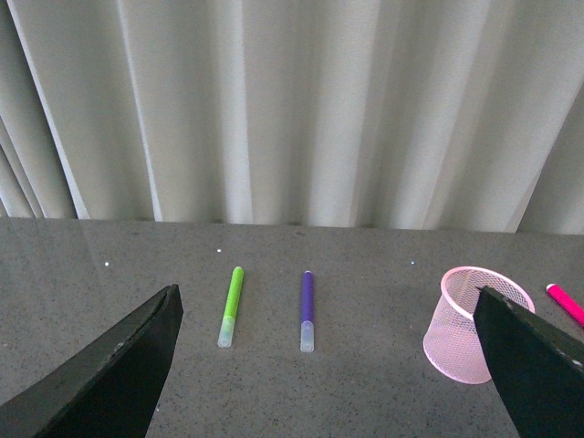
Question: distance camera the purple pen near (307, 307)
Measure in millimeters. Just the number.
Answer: 474

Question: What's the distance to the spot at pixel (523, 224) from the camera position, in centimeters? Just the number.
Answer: 70.4

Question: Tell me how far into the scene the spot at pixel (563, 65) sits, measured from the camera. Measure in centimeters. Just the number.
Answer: 51.6

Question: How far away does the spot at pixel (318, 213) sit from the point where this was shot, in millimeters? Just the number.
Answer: 658

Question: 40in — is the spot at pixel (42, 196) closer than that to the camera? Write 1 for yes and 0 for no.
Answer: 1

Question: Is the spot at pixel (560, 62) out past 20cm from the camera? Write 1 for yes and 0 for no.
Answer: 1

